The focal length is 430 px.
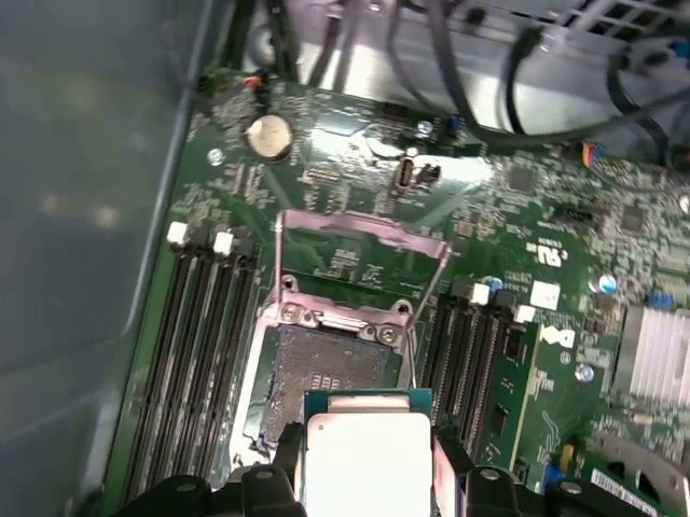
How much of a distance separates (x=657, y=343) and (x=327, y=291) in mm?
154

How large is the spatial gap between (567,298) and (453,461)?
122 mm

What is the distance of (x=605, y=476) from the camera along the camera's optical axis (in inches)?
6.63

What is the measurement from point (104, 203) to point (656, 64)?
27.5 centimetres

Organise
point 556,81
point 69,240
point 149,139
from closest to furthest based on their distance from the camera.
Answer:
point 69,240, point 149,139, point 556,81

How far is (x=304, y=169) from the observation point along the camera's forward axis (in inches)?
8.07

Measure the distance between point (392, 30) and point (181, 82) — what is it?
111 mm

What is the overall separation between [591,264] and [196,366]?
194 mm

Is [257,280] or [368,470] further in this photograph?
[257,280]

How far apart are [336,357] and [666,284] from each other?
166mm

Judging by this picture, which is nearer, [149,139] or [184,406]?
[149,139]

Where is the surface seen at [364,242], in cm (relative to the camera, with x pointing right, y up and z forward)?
(1.0, 1.0, 20.4)

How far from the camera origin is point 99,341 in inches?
6.69

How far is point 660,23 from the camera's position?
20.1cm

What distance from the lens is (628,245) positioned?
0.208 meters

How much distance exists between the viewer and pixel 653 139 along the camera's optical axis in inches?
8.38

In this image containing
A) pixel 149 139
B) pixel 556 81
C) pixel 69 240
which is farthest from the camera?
pixel 556 81

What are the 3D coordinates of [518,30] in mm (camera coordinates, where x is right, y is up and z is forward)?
(91, 122, 221)

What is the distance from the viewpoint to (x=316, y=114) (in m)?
0.206

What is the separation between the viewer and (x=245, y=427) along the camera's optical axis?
0.198 meters

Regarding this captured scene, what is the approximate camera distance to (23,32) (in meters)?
0.103

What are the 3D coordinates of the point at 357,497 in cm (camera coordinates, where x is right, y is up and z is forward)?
(0.5, -7.9, 14.5)

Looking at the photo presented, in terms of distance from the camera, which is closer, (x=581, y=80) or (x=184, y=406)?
(x=184, y=406)
